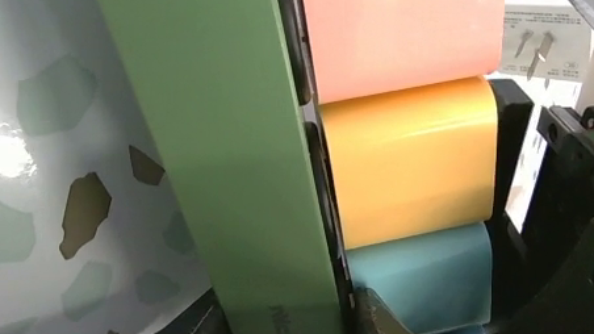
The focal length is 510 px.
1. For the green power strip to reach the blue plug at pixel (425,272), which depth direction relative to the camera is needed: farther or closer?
farther
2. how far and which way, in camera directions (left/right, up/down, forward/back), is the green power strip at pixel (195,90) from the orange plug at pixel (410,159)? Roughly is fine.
left by 5 centimeters, up by 1 centimeter and back by 3 centimeters
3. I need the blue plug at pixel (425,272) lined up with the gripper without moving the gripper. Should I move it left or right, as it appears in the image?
left
